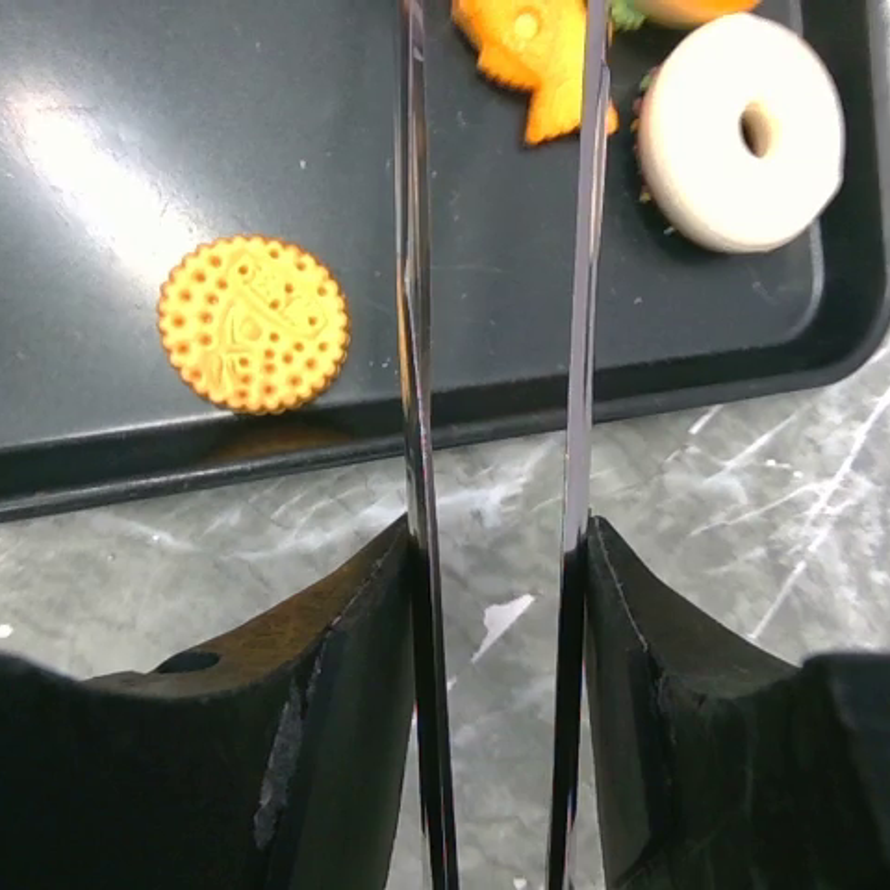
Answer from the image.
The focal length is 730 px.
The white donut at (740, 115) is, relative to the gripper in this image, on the right.
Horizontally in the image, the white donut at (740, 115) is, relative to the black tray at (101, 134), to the right.
